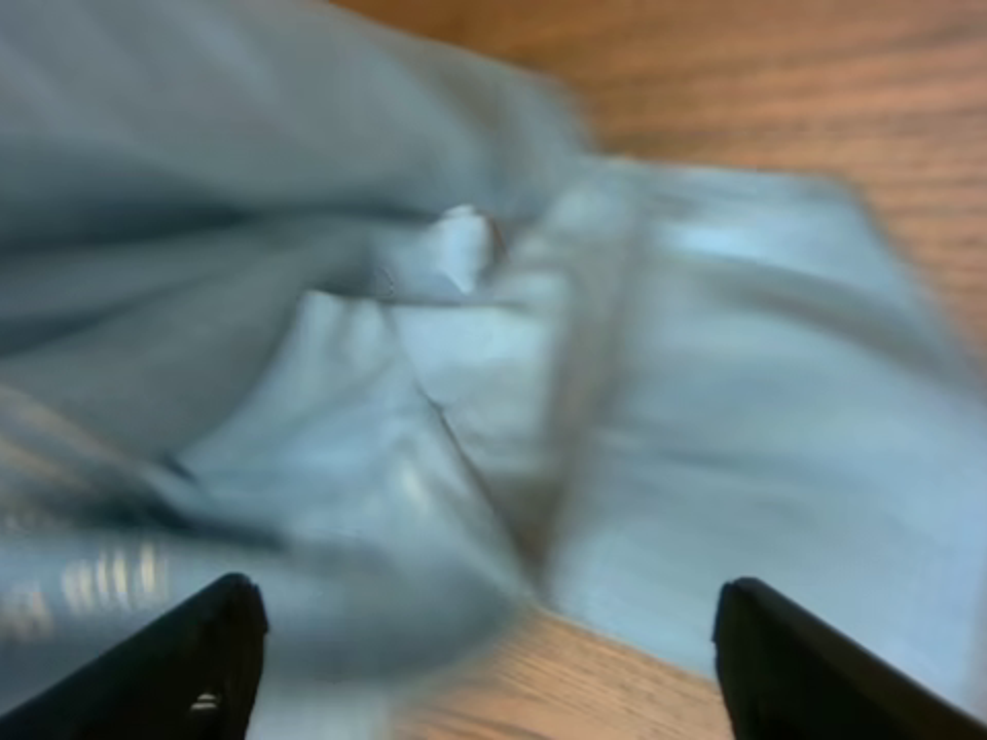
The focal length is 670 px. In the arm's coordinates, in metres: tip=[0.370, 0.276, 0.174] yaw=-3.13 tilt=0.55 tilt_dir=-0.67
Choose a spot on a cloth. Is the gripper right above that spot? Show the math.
Cloth: pixel (527, 311)
Spot straight below the gripper: (690, 418)
Gap right in the image ≈ -0.066 m
Gap up in the image ≈ 0.040 m
Image right, in the arm's axes = (cos(yaw), sin(yaw)) = (cos(-3.13), sin(-3.13)) = (-1.000, -0.012)
Image up, in the arm's axes = (-sin(yaw), cos(yaw)) = (0.012, -1.000)
Move = gap right * image right + gap up * image up = -0.066 * (-1.000, -0.012) + 0.040 * (0.012, -1.000) = (0.066, -0.039) m
New position = tip + move = (0.370, 0.276) + (0.066, -0.039) = (0.436, 0.237) m
Length of the move = sqrt(0.066^2 + (-0.039)^2) = 0.077 m
Lined up (within 0.02 m)? 0.077 >= 0.02, so no
